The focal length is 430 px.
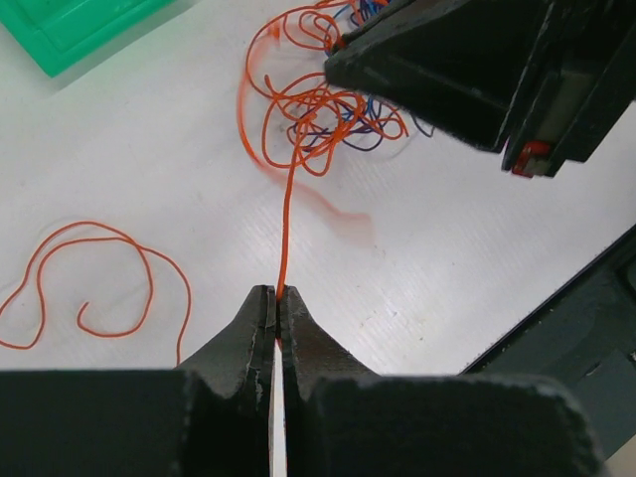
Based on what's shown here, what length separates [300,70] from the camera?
0.32 meters

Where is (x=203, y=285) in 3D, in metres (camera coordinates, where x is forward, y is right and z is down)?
(0.303, -0.082, 0.034)

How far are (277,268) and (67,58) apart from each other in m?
0.20

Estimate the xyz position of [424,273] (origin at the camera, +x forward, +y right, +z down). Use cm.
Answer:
(33.9, 8.1, 2.7)

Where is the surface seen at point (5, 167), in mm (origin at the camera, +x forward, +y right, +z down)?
(276, -213, -48)

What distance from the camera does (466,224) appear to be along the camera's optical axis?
1.140 feet

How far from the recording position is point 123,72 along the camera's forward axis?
0.29 meters

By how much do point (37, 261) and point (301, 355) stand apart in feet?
0.89

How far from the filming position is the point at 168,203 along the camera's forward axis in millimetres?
299

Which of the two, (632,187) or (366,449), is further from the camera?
(632,187)

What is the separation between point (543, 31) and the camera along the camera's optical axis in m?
0.13

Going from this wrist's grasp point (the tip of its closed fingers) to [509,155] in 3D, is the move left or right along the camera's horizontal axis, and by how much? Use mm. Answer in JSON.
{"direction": "right", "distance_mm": 80}

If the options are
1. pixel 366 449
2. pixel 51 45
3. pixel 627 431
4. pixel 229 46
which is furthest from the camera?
pixel 627 431

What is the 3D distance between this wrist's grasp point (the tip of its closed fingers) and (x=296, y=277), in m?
0.17

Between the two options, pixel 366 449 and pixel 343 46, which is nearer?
pixel 366 449

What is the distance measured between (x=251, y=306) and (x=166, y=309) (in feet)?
0.67

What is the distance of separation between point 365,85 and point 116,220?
0.20 metres

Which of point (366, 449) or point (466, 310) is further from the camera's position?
point (466, 310)

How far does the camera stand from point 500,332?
35.2 cm

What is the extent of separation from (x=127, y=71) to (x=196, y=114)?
0.06 metres

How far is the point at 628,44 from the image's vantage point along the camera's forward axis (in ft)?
0.37

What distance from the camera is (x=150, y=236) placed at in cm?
29.6

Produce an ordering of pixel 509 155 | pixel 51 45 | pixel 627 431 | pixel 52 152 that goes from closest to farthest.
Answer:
1. pixel 509 155
2. pixel 51 45
3. pixel 52 152
4. pixel 627 431

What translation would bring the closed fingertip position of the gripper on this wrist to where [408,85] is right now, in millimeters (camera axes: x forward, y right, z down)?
(26, 49, -80)

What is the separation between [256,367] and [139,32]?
0.30 metres

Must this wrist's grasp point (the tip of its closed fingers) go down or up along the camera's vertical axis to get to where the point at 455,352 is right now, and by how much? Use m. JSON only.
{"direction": "down", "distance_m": 0.069}

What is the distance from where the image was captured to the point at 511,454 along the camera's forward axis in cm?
3.1
